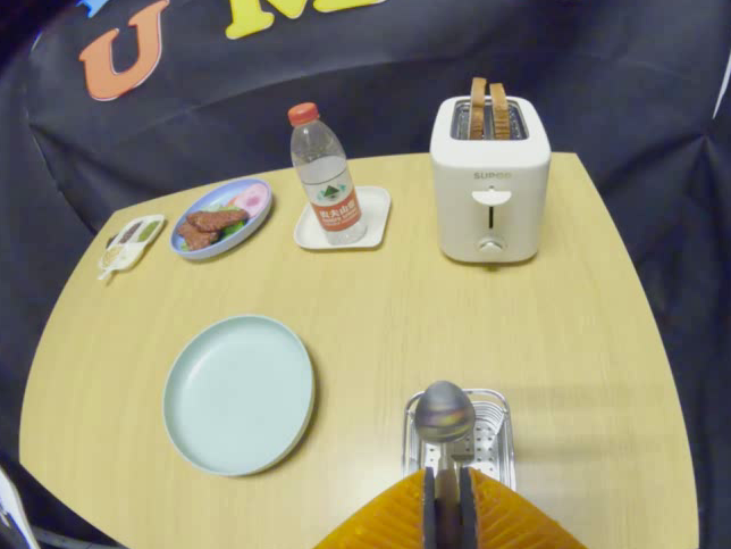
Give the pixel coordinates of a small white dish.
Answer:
[129, 242]

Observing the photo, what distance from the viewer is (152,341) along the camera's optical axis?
1.562ft

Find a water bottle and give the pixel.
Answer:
[327, 179]

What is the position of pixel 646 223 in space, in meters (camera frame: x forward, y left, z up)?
(0.688, -0.661, 0.169)

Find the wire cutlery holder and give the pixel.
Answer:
(496, 441)

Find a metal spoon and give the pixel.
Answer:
(445, 415)

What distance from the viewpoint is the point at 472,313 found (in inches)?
15.50

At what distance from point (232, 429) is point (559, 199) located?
56.8 cm

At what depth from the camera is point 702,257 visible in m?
0.543

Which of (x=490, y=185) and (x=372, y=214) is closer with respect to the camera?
(x=490, y=185)

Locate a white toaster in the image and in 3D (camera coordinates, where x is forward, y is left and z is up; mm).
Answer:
[490,182], at (336, -118, 107)

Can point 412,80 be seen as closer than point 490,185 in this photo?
No

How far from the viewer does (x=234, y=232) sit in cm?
59.2

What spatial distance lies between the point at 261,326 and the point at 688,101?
90.8 centimetres

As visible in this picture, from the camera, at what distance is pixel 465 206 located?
36.9cm

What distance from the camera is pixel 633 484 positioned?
0.209 metres

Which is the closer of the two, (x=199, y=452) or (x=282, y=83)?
(x=199, y=452)

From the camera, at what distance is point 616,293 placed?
358mm

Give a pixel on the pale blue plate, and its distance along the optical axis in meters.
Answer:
(238,394), 0.379 meters

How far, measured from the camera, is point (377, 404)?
0.342 metres

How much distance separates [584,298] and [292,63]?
73.4cm

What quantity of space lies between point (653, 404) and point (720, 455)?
0.523 metres

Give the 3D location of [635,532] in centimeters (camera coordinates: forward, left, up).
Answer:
(17.2, -22.1, -26.1)
